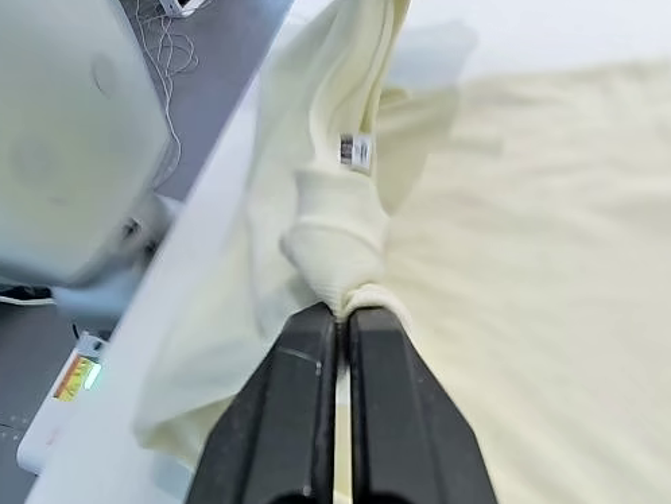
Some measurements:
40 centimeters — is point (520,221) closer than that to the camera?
yes
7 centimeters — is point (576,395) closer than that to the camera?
no
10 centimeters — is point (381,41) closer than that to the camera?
no
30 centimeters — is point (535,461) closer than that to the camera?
yes
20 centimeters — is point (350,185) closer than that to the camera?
yes
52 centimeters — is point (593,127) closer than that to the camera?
yes
